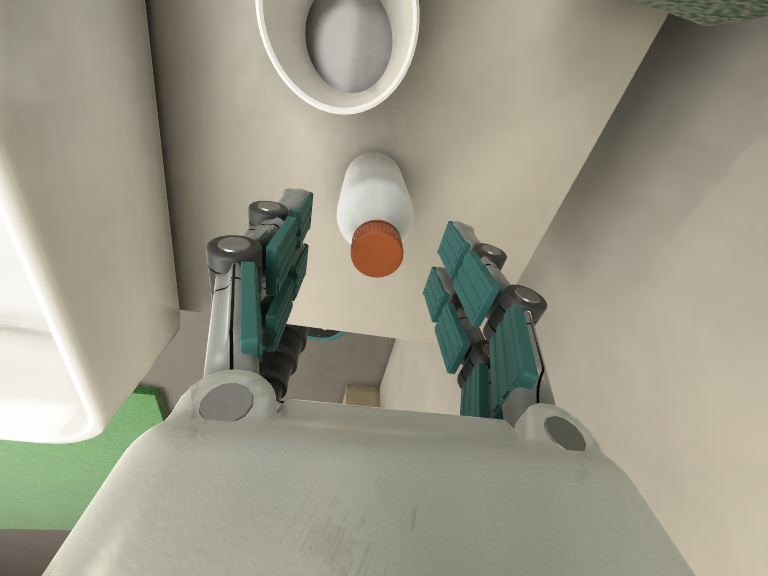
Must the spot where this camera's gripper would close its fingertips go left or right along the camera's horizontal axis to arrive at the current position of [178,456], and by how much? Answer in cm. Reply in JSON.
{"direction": "left", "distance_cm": 2.2}

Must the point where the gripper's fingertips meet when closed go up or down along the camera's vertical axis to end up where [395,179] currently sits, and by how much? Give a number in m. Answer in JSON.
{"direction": "up", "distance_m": 0.060}

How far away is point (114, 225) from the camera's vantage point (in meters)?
0.211

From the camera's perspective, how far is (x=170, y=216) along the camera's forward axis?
281mm

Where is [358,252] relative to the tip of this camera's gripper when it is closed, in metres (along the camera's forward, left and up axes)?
(0.006, 0.008, 0.007)

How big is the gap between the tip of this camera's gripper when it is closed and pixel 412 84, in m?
0.169

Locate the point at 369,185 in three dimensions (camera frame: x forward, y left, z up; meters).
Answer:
(0.182, 0.009, 0.062)

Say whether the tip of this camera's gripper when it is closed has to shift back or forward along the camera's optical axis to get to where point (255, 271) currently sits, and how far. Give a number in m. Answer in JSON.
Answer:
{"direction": "back", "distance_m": 0.064}

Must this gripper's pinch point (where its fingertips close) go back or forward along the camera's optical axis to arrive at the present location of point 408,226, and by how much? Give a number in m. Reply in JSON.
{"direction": "forward", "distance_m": 0.045}

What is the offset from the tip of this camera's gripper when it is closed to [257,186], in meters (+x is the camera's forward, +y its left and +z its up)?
(0.121, 0.109, 0.080)

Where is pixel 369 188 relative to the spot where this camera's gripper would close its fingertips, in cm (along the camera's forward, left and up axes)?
(3.2, 0.4, 4.8)

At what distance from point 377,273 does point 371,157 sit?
0.121 m

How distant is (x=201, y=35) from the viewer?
8.25 inches

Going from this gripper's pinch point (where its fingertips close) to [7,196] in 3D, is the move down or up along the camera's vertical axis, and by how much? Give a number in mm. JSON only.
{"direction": "up", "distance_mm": 32}

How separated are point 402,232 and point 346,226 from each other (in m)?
0.035

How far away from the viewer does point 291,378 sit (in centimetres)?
172.8

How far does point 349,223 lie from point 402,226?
32 mm

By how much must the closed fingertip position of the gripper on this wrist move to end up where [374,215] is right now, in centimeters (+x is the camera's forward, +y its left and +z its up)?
(2.2, 0.1, 2.9)

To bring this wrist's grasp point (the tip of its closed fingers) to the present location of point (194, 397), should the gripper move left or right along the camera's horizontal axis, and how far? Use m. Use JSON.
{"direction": "left", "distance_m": 0.026}

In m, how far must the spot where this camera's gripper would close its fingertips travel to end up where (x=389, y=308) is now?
0.211
